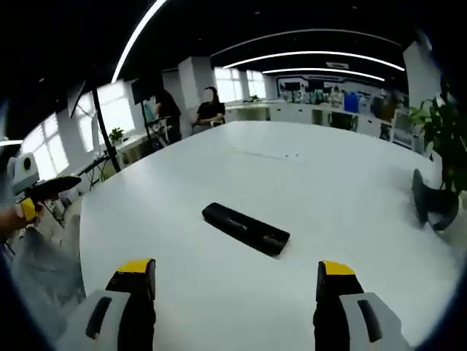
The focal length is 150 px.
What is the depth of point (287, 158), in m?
0.428
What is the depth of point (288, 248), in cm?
18.8
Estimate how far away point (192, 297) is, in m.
0.145
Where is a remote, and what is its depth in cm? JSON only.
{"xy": [245, 229], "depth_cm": 21.8}
